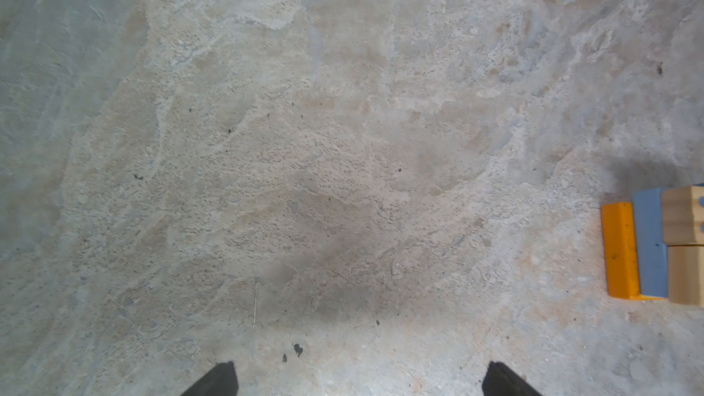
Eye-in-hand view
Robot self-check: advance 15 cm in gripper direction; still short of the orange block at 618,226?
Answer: no
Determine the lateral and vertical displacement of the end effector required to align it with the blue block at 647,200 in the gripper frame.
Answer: 17.8 cm right, 2.6 cm up
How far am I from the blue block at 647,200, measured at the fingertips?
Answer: approximately 20.1 cm
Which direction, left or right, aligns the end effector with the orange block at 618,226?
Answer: right
